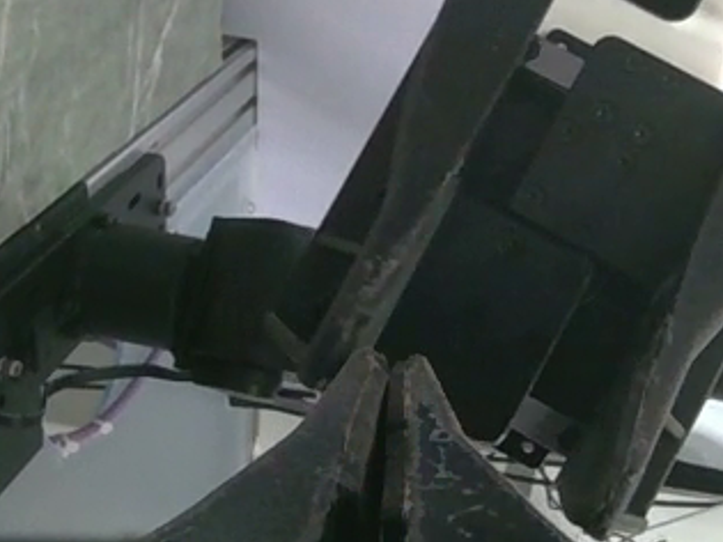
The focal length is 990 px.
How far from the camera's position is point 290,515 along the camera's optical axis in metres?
0.083

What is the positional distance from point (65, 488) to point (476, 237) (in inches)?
16.86

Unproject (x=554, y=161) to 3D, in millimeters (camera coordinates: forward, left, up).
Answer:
(229, -45, 26)

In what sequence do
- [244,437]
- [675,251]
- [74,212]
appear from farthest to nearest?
[244,437] → [74,212] → [675,251]

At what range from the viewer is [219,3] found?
0.687m

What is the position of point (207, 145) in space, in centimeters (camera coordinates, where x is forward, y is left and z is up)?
(71.1, 10.8, 8.9)

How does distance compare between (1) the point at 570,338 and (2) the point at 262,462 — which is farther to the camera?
(1) the point at 570,338

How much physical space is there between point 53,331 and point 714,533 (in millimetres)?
602

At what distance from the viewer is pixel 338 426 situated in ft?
0.348

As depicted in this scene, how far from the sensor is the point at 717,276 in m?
0.196

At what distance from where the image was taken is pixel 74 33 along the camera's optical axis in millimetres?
504

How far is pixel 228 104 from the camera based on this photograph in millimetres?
737

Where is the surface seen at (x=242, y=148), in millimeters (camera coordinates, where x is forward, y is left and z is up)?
(785, 92, 97)

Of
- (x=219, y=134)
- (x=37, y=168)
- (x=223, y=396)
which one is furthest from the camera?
(x=223, y=396)

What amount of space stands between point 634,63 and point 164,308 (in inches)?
13.23

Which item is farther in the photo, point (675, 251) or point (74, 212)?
point (74, 212)

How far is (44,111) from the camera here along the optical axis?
1.603 ft

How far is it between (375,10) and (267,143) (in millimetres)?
149

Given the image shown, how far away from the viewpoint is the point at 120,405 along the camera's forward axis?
621 millimetres

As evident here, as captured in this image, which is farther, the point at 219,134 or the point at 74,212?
the point at 219,134

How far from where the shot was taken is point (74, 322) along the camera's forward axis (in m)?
0.533

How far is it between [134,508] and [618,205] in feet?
1.820

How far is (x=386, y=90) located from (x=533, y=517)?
27.64 inches
